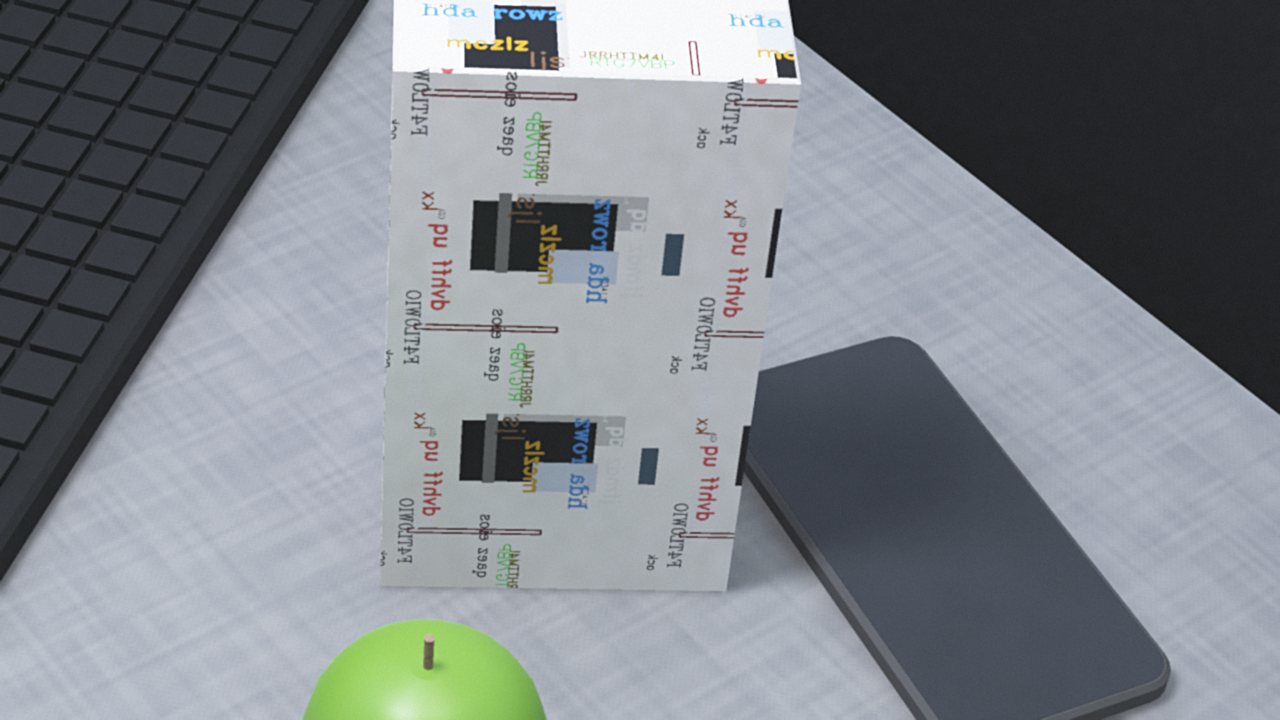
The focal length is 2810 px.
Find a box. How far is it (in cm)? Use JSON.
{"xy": [578, 286], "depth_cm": 70.0}
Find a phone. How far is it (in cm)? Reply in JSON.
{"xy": [940, 544], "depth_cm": 78.9}
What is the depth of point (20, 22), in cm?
92.0
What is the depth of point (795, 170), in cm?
92.2
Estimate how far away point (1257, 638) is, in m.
0.783
